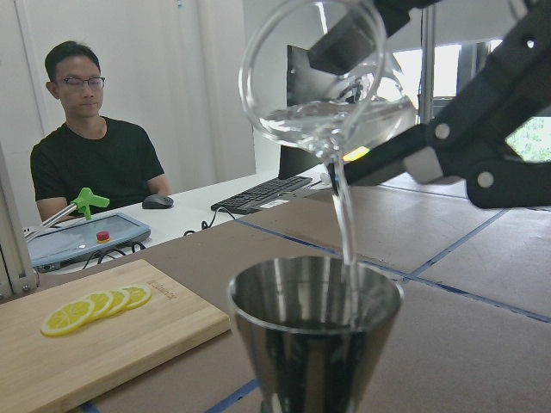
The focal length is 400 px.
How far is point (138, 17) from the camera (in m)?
2.521
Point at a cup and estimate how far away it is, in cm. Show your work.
Position in the image: (306, 352)
Edge pixels: (239, 334), (387, 334)
Apparent size = 387 − 239 = 148 px
True size ≈ 3.8 cm
Depth = focal length × true size / apparent size = 400 × 3.8 / 148 = 10.3 cm
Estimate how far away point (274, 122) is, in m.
0.132
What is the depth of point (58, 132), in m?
1.515
